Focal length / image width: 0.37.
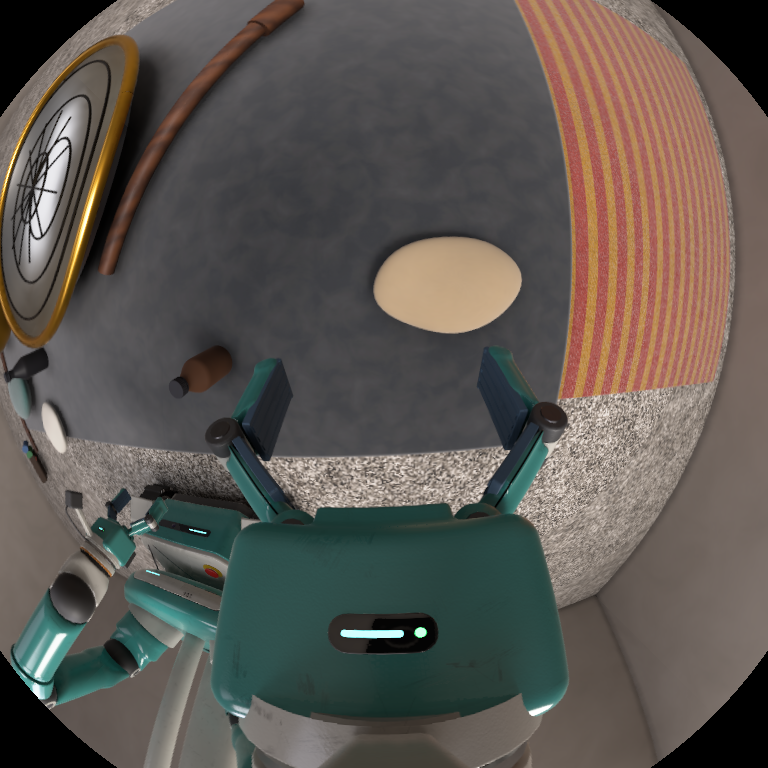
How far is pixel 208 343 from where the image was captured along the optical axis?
1.381 ft

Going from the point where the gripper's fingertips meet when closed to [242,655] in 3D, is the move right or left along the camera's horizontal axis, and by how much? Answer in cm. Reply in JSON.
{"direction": "left", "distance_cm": 2.5}

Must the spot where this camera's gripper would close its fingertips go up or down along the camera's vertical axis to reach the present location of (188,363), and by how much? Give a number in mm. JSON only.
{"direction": "up", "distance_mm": 24}

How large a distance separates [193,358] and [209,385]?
48 millimetres

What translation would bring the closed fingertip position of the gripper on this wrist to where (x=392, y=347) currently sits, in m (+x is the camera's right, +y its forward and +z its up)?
(0.013, 0.291, 0.049)

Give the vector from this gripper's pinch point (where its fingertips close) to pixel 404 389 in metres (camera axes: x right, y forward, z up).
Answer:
(0.034, 0.317, -0.015)

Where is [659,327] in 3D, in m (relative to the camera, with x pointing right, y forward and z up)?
(0.666, 0.438, 0.137)

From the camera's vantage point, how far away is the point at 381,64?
0.239m

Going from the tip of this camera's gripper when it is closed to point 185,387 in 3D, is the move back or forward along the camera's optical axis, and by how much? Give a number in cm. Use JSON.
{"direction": "forward", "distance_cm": 18.3}

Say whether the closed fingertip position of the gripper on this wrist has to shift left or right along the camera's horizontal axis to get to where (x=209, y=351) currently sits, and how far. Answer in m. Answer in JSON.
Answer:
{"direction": "left", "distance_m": 0.277}

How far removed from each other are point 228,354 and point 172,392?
0.417 feet

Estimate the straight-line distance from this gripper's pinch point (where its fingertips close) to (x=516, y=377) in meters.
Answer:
0.062

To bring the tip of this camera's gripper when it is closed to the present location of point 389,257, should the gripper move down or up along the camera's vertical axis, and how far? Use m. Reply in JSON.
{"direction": "up", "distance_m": 0.161}

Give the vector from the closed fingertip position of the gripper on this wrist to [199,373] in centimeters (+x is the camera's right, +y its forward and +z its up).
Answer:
(-26.6, 21.0, 0.9)

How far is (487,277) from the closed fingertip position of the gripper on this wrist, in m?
0.283

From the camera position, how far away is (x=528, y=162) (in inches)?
12.03

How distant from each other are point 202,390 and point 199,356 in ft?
0.170

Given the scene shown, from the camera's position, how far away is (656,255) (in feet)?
1.229

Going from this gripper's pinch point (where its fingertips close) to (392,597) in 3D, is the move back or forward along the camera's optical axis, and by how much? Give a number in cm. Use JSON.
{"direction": "back", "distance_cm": 9.6}

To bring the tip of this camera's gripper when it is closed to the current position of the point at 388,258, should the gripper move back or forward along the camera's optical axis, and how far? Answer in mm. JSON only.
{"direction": "forward", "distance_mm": 212}
